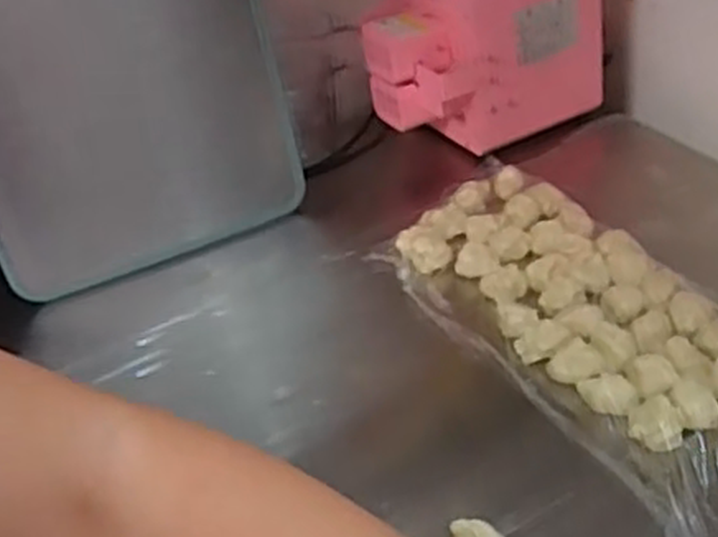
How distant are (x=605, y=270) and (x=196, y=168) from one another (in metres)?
0.394

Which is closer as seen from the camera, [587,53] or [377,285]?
[377,285]

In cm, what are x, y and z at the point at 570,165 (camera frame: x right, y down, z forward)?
(22.0, -10.7, 94.3)

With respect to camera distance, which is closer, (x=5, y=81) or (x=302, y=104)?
(x=5, y=81)

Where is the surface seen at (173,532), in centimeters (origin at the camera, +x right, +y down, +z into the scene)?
(-5.2, 7.5, 26.6)

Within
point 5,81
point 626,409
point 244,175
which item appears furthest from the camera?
point 244,175

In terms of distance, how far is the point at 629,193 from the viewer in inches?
35.04

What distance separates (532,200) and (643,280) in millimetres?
159

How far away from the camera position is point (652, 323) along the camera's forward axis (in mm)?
690

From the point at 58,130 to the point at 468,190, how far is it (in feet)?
1.239

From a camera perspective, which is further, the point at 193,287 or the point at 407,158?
the point at 407,158

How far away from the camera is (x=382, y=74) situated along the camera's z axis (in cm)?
95.1

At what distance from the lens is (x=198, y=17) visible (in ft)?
2.741

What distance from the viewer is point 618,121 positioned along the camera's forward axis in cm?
101.2

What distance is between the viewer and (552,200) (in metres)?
0.853

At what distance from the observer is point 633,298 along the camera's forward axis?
717 millimetres

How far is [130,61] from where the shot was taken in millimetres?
832

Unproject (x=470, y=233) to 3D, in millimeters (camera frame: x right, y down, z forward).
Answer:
(102, -32, 835)

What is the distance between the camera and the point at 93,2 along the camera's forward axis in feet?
2.644

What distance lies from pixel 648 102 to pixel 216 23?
0.527 m

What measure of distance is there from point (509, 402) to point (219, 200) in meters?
0.570

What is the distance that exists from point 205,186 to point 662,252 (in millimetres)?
434

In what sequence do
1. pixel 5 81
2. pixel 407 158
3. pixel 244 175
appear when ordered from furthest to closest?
pixel 407 158, pixel 244 175, pixel 5 81
